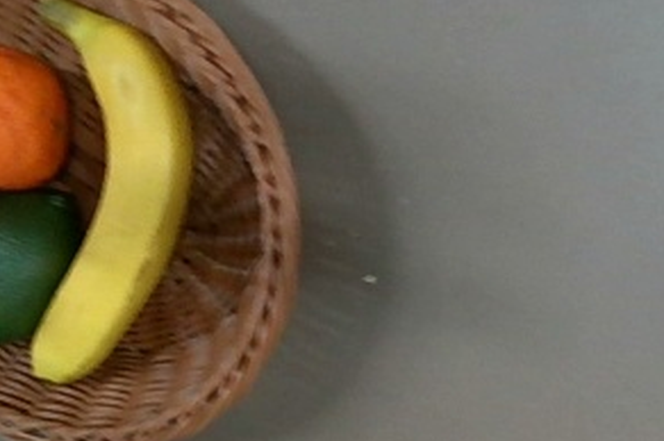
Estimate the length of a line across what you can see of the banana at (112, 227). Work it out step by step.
Real size ≈ 16.3 cm
Edges: (110, 352), (117, 20)
Size in the image = √((117 − 110)² + (352 − 20)²) = 332 px
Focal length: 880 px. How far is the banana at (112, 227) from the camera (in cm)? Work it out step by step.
Distance from the camera = focal length × real size / size in the image = 880 × 16.3 / 332 = 43.2 cm
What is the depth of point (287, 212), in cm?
39.4
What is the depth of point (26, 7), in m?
0.445
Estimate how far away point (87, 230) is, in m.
0.472
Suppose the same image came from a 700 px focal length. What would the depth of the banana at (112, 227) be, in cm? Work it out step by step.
Distance from the camera = focal length × real size / size in the image = 700 × 16.3 / 332 = 34.4 cm
